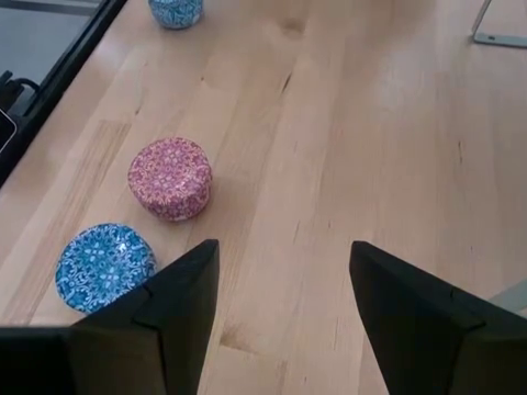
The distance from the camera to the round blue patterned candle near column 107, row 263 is 236 millimetres.
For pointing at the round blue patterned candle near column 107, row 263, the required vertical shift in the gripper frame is down.
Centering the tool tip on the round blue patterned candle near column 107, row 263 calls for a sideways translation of 109 millimetres left.
